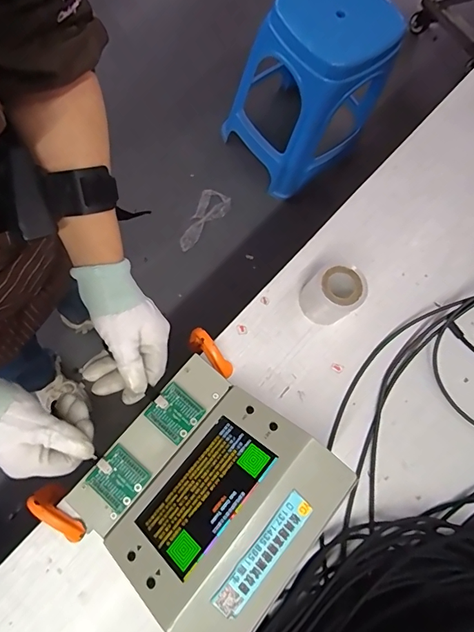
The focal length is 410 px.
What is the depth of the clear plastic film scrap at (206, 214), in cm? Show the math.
Edges: (214, 190), (185, 252)
Real size ≈ 21.4 cm
Apparent size = √((214 - 185)² + (252 - 190)²) = 68 px
Distance from the camera = focal length × real size / apparent size = 410 × 21.4 / 68 = 129.0 cm
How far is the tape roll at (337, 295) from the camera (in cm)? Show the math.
Edges: (306, 317), (360, 272)
Real size ≈ 7.1 cm
Apparent size = √((360 - 306)² + (317 - 272)²) = 70 px
Distance from the camera = focal length × real size / apparent size = 410 × 7.1 / 70 = 41.6 cm
